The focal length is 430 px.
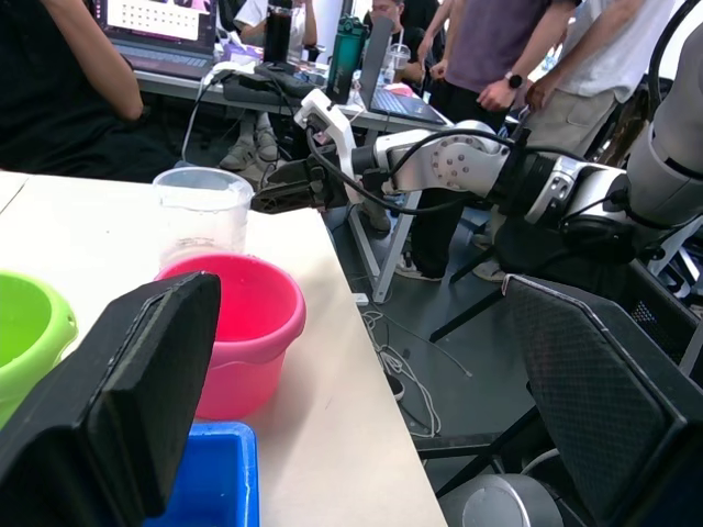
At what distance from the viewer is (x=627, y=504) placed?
0.061 metres

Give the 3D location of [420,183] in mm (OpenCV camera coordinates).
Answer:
(68, -77, 418)

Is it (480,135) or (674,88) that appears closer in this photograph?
(674,88)

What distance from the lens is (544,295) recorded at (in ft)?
0.270

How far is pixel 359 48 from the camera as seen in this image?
1035mm

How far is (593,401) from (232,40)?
134.9 cm

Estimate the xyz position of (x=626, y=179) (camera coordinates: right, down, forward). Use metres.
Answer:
(0.215, -0.065, 0.330)

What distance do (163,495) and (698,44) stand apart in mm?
338

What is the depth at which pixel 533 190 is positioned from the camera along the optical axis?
0.377 meters

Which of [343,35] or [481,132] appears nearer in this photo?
[481,132]

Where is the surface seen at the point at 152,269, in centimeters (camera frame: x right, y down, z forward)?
(-21.2, 0.7, 45.9)

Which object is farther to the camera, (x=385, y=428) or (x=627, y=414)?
(x=385, y=428)

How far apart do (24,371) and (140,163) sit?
81.1 cm

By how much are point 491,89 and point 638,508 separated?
4.221ft

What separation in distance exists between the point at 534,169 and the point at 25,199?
59.2cm

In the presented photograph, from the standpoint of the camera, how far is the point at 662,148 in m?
0.288

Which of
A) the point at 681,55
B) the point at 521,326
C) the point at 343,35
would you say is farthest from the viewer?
the point at 343,35

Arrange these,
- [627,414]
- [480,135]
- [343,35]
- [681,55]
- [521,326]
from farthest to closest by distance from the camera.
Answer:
1. [343,35]
2. [480,135]
3. [681,55]
4. [521,326]
5. [627,414]

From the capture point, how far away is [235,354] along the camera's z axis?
0.899 ft

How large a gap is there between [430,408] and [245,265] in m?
0.936

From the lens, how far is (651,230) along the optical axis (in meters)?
0.332

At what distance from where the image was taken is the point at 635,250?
0.349 metres

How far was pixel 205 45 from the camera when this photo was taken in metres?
1.094
